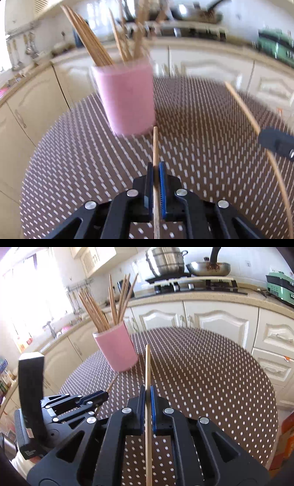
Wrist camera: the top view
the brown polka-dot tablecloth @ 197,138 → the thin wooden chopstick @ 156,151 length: 8.9 cm
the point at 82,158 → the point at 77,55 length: 72.8 cm
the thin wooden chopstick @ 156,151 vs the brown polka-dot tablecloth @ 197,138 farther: the brown polka-dot tablecloth
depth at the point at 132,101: 17.3 cm
